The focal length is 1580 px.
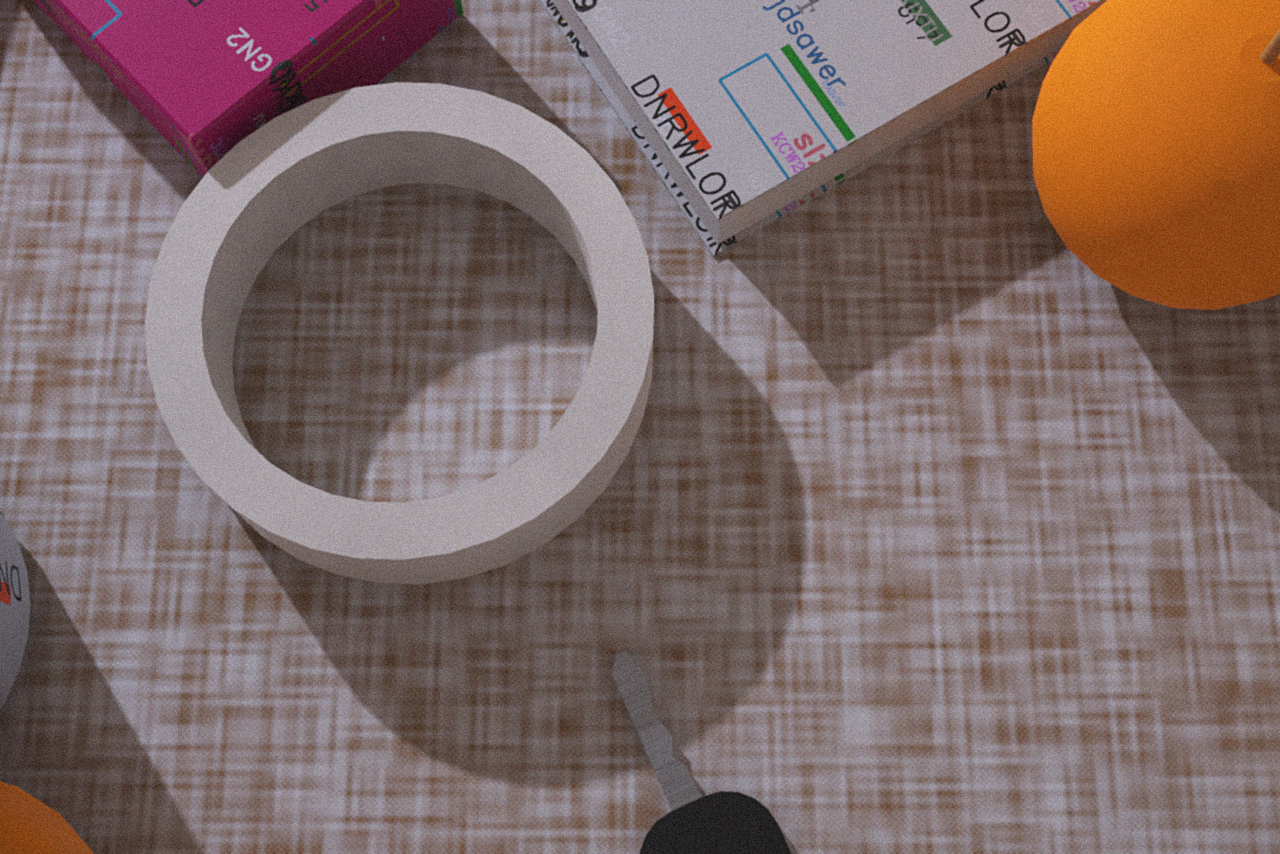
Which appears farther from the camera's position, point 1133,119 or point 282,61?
point 282,61

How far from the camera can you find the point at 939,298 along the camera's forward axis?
0.328m

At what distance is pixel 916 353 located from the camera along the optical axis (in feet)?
1.066

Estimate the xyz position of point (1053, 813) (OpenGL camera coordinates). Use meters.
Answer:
(0.078, -0.073, -0.299)

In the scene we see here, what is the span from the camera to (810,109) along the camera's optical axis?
31.9cm

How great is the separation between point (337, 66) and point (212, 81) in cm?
2.7

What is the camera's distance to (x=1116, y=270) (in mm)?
300

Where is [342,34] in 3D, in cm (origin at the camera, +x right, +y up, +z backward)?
(-6.0, 7.9, -31.7)

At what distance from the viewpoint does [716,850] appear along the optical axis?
29.3cm

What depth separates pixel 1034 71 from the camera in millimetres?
343

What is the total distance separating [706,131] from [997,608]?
4.38 inches

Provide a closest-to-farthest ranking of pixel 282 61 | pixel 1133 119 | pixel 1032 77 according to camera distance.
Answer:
pixel 1133 119 → pixel 282 61 → pixel 1032 77

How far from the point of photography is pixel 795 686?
0.305 m

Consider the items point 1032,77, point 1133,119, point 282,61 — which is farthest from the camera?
point 1032,77

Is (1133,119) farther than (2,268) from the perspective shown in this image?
No

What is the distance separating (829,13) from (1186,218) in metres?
0.088

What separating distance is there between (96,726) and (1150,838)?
202 mm

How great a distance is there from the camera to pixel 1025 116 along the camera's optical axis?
34.0cm

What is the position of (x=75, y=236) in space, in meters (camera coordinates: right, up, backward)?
(-0.119, 0.040, -0.332)

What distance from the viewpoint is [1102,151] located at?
0.286 meters

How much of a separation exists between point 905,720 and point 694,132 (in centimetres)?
12.3

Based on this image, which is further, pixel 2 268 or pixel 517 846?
pixel 2 268

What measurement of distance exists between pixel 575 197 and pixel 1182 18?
116 millimetres
